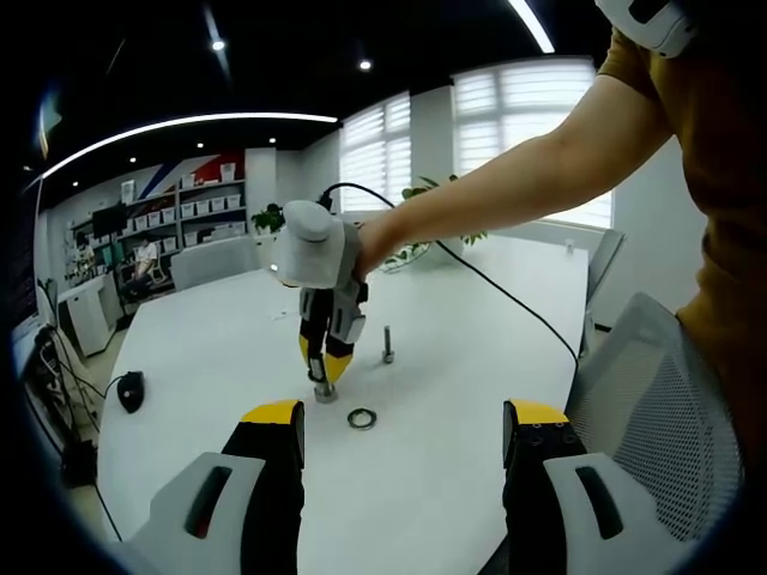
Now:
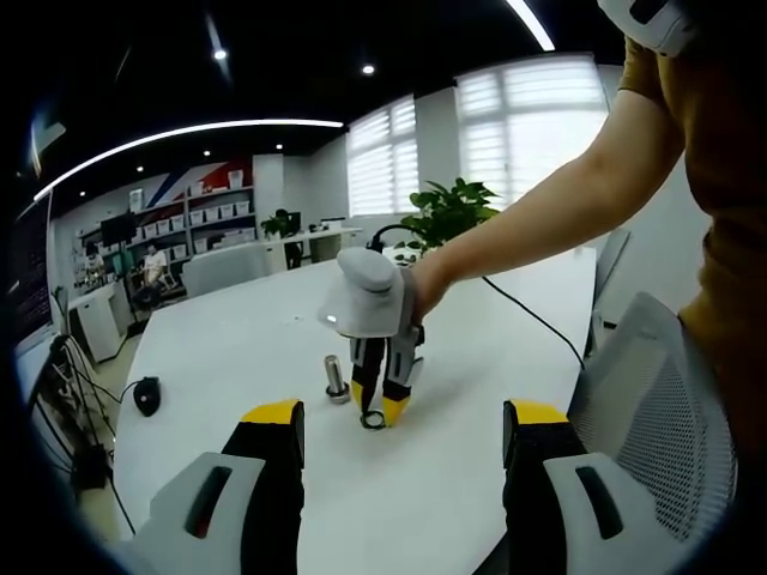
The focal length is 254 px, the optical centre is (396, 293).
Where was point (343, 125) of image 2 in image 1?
[337, 120]
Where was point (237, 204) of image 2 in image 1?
[229, 197]
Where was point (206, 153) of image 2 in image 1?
[199, 146]
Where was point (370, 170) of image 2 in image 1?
[363, 166]
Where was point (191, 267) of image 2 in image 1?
[179, 260]
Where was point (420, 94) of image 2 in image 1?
[415, 91]
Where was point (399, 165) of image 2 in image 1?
[392, 162]
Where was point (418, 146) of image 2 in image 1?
[412, 144]
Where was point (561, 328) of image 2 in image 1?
[555, 325]
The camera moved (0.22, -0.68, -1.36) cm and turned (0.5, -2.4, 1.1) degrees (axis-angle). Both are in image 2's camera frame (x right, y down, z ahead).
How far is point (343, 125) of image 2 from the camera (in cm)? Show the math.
Match in image 1: (337, 120)
Lens distortion: too large to triangulate
Depth by eye ≈ 377.5 cm
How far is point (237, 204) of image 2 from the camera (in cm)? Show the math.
Match in image 1: (229, 197)
Lens distortion: too large to triangulate
Depth by eye ≈ 370.8 cm
